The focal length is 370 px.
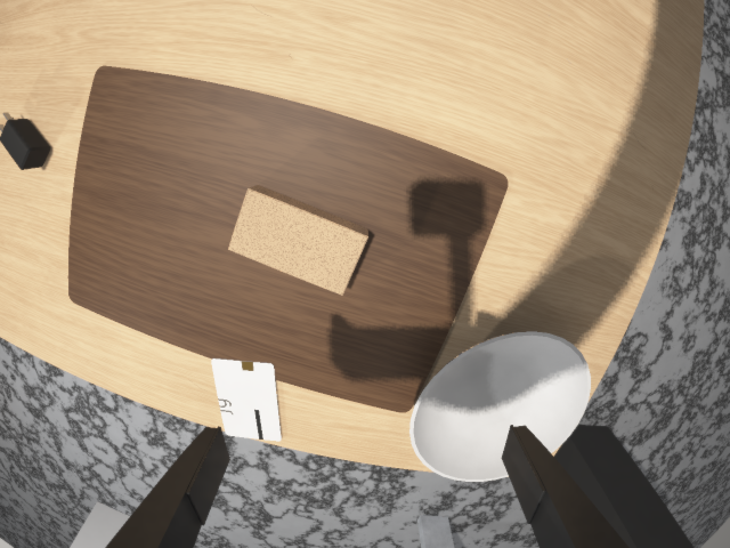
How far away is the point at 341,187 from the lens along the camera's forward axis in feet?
0.791

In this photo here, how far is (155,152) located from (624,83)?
0.361m

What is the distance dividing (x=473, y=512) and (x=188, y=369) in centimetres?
156.9

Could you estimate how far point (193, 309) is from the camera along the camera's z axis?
0.879 ft

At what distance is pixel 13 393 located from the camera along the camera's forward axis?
3.863ft

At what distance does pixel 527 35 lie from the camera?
20.8 cm

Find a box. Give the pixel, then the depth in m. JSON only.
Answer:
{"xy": [298, 239], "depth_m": 0.226}

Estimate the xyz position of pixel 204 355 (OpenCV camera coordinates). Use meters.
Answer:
(-0.132, 0.067, 0.281)

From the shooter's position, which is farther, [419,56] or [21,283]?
[21,283]

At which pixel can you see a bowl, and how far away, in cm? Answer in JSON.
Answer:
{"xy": [496, 400], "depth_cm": 29.3}

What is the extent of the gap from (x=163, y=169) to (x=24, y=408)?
1970 mm

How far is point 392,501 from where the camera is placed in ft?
4.291

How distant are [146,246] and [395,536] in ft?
5.578

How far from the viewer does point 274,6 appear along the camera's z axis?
20.1 centimetres

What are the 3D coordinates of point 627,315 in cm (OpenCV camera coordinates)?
(23.9, 3.8, 27.8)

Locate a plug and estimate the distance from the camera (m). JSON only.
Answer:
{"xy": [24, 143], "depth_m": 0.195}

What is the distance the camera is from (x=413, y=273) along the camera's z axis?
0.260m

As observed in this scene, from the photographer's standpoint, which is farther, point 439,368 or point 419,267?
point 439,368

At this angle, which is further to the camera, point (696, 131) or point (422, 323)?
point (696, 131)

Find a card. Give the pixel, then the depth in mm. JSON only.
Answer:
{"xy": [248, 399], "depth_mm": 294}

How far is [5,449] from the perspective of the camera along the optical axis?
4.394ft
